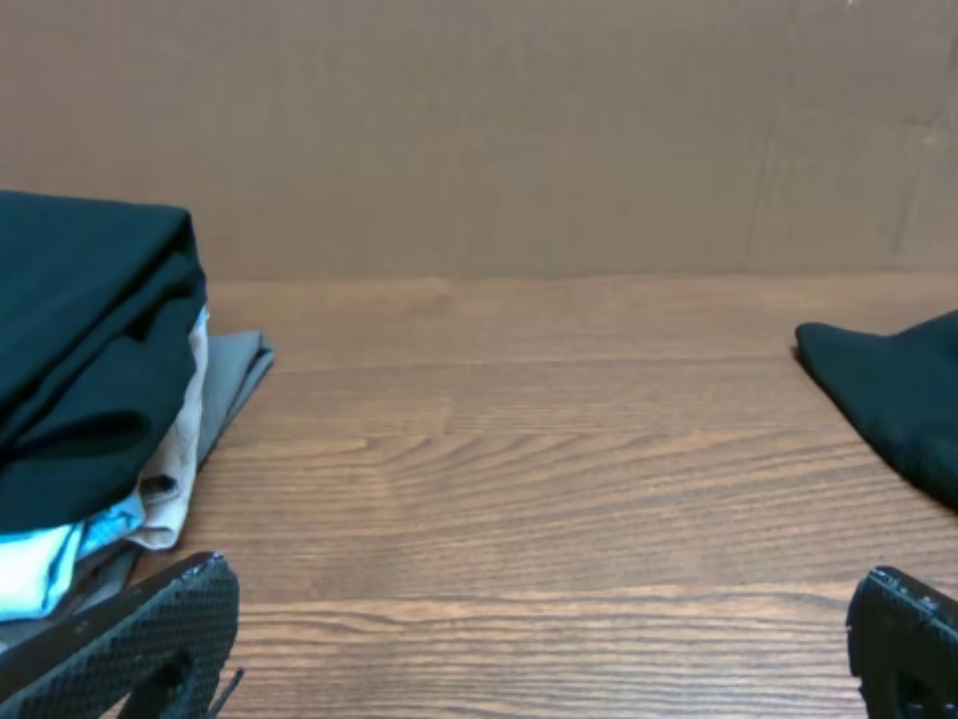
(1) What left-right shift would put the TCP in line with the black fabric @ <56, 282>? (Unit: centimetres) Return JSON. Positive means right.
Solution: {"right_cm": -24.0}
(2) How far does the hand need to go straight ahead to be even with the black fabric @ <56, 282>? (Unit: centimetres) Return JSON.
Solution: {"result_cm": 22.6}
